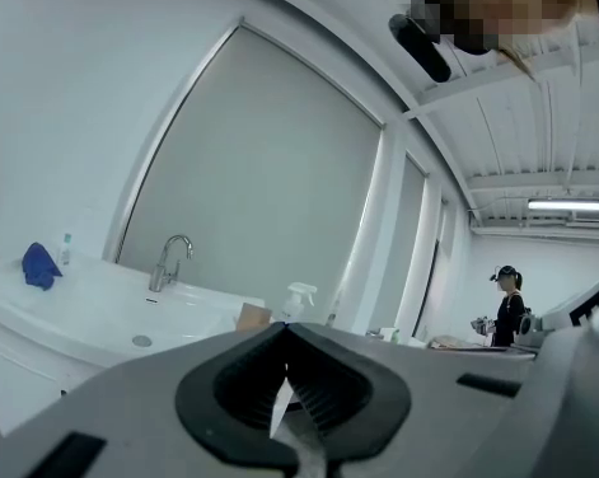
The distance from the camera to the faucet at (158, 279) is 65 cm.
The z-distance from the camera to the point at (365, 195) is 169 cm.
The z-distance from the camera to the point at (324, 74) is 135 cm.
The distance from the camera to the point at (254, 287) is 115 cm.
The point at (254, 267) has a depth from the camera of 114 cm.
